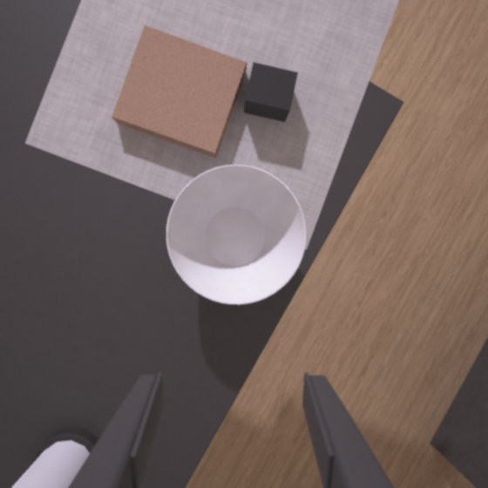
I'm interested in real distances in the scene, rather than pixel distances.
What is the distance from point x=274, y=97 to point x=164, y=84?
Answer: 5.9 in
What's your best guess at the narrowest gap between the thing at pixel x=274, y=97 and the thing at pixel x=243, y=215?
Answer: 3.8 in
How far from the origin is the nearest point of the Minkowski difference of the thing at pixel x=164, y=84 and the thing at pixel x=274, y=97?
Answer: 0.4 in
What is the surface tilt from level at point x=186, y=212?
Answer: 62 deg
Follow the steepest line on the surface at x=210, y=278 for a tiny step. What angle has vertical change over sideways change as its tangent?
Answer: 59 deg
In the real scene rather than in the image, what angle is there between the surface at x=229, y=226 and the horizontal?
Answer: 0 deg
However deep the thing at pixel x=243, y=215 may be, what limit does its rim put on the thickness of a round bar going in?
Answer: 6.6 in
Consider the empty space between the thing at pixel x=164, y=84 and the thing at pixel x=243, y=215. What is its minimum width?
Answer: 1.8 in
